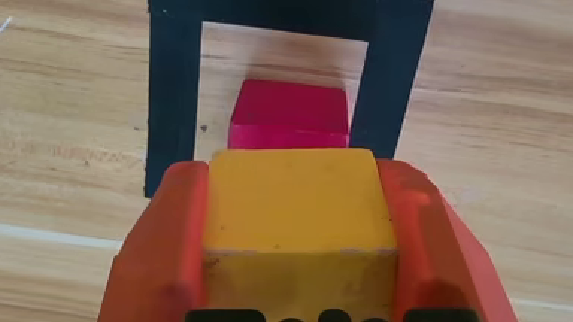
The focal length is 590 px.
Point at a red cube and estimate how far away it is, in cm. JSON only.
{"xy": [287, 112], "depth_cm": 20.3}
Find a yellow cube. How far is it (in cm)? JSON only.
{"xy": [300, 206], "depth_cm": 13.0}
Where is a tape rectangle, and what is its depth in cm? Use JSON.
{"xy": [173, 76], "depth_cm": 23.0}
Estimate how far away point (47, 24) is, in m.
0.224
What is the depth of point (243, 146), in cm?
19.6
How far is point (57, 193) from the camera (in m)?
0.261
